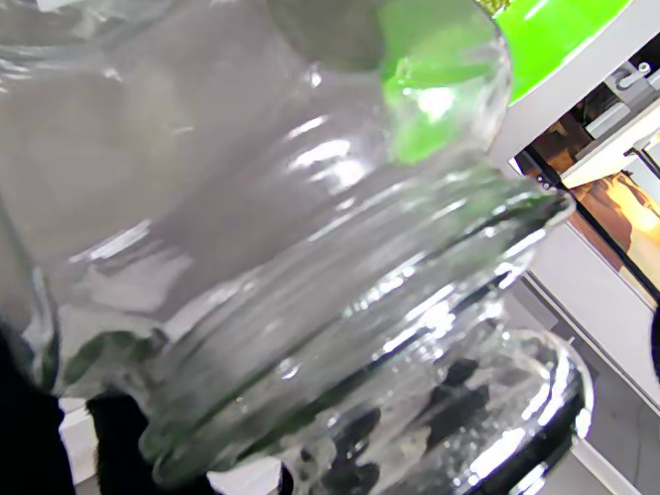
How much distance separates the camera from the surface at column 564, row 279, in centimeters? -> 121.7cm
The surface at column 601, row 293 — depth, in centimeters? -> 120.6cm
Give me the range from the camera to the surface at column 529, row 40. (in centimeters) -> 36.6cm
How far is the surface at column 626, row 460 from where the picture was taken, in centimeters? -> 76.4cm
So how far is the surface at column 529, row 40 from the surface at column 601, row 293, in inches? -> 38.6in
